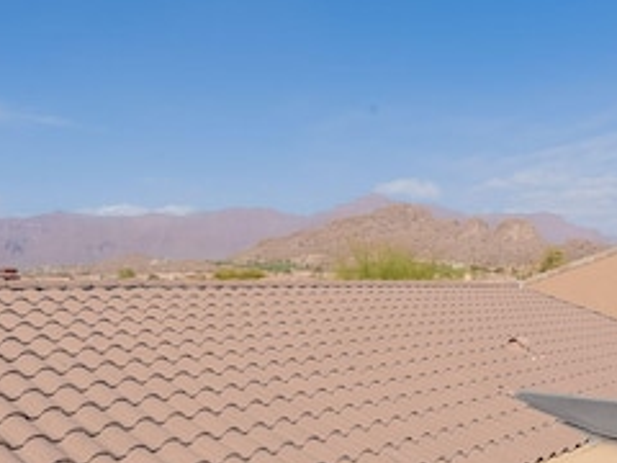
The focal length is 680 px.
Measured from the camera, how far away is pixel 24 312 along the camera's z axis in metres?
6.65

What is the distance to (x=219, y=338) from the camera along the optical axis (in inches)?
291

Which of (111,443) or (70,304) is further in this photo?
(70,304)

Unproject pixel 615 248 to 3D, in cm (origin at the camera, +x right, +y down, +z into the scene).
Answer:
(893, 63, 2043)

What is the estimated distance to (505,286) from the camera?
15316 mm

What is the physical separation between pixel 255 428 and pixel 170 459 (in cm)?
101

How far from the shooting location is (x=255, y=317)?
8.48m

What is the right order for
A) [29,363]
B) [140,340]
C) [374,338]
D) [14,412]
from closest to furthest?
[14,412] → [29,363] → [140,340] → [374,338]

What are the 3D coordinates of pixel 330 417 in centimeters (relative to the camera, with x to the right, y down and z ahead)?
(18, 174, 609)

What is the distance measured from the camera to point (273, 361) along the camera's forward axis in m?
7.13

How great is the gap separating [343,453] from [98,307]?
3.45 meters

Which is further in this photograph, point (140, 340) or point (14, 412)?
point (140, 340)

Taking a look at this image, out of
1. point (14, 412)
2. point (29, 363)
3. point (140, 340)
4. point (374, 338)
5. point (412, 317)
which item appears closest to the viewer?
point (14, 412)

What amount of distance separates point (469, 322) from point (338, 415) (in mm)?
5315

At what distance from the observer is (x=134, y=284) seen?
8.63m

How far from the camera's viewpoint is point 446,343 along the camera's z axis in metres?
9.44

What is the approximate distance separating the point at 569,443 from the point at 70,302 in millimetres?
5628

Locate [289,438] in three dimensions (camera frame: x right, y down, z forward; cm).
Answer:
(-17, 174, 548)

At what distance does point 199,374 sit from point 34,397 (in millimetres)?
1698

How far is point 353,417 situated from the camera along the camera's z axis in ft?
20.4

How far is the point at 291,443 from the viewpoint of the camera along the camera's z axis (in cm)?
542

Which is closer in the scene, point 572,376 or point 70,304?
point 70,304

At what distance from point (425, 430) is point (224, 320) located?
283 cm
